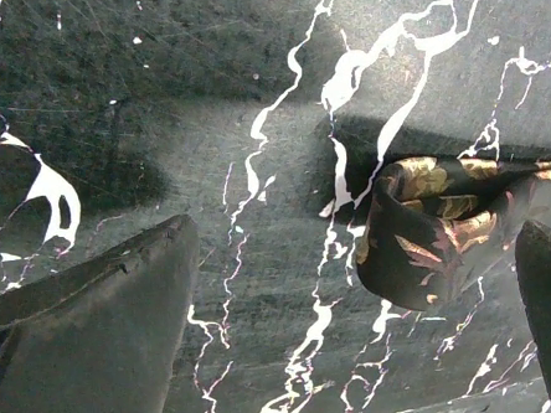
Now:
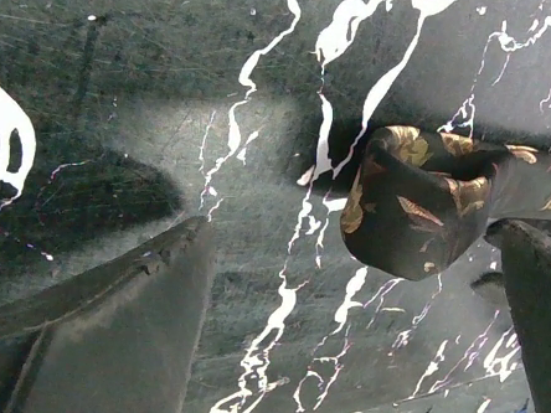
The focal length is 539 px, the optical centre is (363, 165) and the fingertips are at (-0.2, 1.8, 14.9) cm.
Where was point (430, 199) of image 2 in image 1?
[425, 238]
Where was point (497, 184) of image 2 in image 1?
[518, 208]
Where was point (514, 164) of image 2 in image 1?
[538, 186]
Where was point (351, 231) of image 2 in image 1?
[361, 262]
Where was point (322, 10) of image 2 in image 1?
[323, 65]
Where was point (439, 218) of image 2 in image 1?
[437, 255]
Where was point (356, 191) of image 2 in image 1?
[368, 224]
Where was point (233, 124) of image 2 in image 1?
[251, 172]
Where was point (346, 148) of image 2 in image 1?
[364, 180]
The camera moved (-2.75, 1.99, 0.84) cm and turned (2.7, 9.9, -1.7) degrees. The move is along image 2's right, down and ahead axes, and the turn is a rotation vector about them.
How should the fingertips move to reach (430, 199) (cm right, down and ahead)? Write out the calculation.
Match in image 1: (425, 238)
Lens distortion: small
With the camera's turn undone = (425, 238) rotated by (-2.7, -9.9, 1.7) degrees = (329, 264)
Disparity in x = 329 - 430 = -101 px
Pixels from centre = 329 - 363 = -34 px
Depth = (focal length × move right - pixels from centre × move ahead) / disparity = (539 × (-2.75) - (-34) × 0.84) / (-101) = (-1482.25 - (-28.56)) / (-101) = -1453.69 / (-101) = 14.4 cm
Right of the camera = (x - centre x) × depth / focal length = (430 - 363) × 14.4 / 539 = 1.8 cm
Down from the camera = (y - centre y) × depth / focal length = (199 - 165) × 14.4 / 539 = 0.9 cm
Offset = (right, down, depth) - fingertips = (1.8, 0.9, 14.4) - (-0.2, 1.8, 14.9) = (2.0, -0.9, -0.5) cm
Would the fingertips close on that exact spot? maybe
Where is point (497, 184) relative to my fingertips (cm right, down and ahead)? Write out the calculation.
Match in image 1: (518, 208)
Lens distortion: small
With the camera's turn undone = (518, 208) rotated by (-2.7, -9.9, 1.7) degrees = (420, 235)
Disparity in x = 420 - 497 = -77 px
Pixels from centre = 420 - 363 = 57 px
Depth = (focal length × move right - pixels from centre × move ahead) / disparity = (539 × (-2.75) - 57 × 0.84) / (-77) = (-1482.25 - 47.88) / (-77) = -1530.13 / (-77) = 19.9 cm
Right of the camera = (x - centre x) × depth / focal length = (497 - 363) × 19.9 / 539 = 4.9 cm
Down from the camera = (y - centre y) × depth / focal length = (184 - 165) × 19.9 / 539 = 0.7 cm
Offset = (right, down, depth) - fingertips = (4.9, 0.7, 19.9) - (-0.2, 1.8, 14.9) = (5.1, -1.1, 5.0) cm
Would the fingertips close on that exact spot? no
